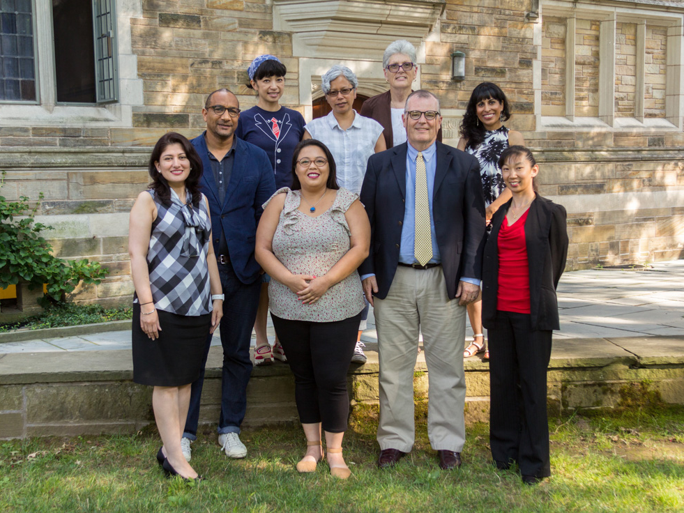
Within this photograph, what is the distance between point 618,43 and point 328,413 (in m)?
8.74

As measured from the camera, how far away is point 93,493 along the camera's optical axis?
122 inches

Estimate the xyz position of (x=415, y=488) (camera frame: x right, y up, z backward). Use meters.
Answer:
(0.34, -1.08, -3.18)

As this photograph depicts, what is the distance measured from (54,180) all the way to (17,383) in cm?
332

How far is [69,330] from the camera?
597 centimetres

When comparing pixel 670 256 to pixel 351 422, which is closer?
pixel 351 422

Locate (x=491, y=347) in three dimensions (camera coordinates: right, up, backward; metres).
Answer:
(0.74, -0.45, -3.41)

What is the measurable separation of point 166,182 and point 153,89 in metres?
4.01

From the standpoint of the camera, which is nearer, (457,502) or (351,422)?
(457,502)

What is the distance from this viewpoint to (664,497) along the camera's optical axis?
312 cm

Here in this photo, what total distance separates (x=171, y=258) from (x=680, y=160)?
369 inches

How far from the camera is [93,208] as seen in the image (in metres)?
6.65

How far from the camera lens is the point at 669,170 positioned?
10.2 meters

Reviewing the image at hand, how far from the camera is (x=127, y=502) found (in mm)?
2985

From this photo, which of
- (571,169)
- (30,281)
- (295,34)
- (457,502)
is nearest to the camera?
(457,502)

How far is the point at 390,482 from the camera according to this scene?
3.24m

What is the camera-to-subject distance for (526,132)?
9.06 metres

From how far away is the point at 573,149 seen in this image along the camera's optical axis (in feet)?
30.9

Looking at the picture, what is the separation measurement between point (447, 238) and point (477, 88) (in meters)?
1.07

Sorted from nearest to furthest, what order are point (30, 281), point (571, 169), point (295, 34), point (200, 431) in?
point (200, 431) → point (30, 281) → point (295, 34) → point (571, 169)

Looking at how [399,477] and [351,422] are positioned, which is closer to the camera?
[399,477]

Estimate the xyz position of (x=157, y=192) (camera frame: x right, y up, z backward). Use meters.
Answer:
(-0.84, 0.29, -3.09)

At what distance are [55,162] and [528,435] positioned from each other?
5110mm
